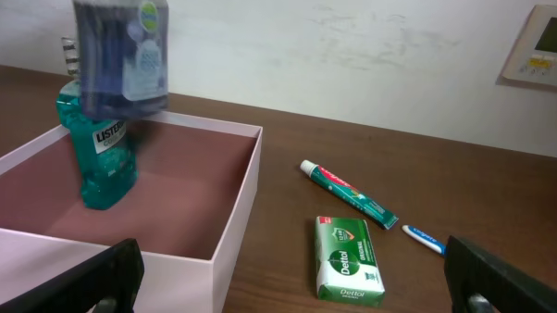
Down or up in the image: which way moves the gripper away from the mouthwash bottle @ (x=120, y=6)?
down
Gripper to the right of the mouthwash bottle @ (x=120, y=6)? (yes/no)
yes
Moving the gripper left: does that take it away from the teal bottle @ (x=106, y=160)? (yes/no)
no
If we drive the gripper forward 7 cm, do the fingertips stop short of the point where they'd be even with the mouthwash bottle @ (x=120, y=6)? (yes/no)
yes
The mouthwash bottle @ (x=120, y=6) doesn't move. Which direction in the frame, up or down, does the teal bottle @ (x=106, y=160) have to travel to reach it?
up
